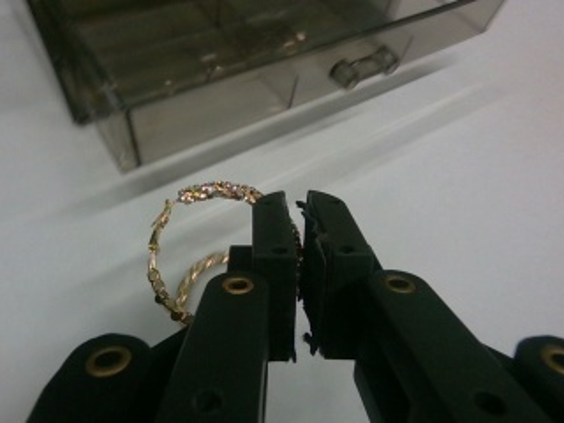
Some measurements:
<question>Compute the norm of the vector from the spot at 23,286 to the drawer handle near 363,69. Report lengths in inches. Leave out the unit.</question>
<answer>6.8</answer>
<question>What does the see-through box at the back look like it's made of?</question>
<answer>Tinted clear plastic.</answer>
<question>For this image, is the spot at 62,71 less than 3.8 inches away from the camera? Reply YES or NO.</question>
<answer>NO</answer>
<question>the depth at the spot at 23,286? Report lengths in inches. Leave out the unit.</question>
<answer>5.9</answer>
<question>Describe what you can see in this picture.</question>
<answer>A black gripper is over some gold-coloured hoop jewellery on a white surface, with a see-through smoky drawer or box behind it.</answer>
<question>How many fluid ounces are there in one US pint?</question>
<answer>16 fluid ounces.</answer>
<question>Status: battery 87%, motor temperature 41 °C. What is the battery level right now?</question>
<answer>The battery is at 87%.</answer>
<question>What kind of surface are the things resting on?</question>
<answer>A plain white surface.</answer>
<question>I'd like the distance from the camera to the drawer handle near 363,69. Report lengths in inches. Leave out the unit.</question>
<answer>7.0</answer>
